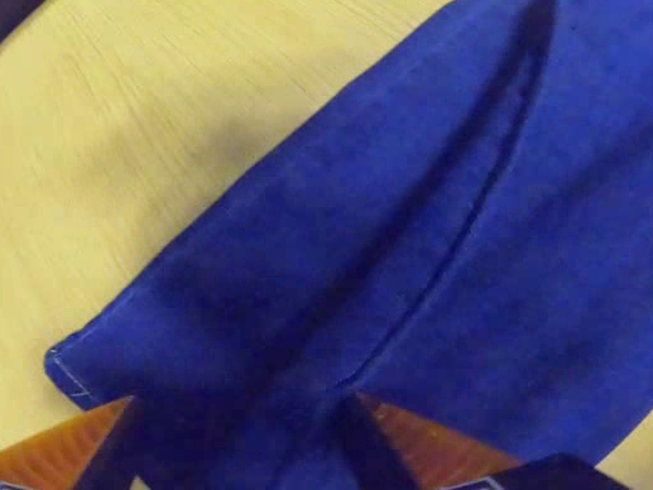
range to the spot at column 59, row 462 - 8 centimetres
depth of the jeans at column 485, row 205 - 16 centimetres
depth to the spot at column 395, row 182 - 17 centimetres
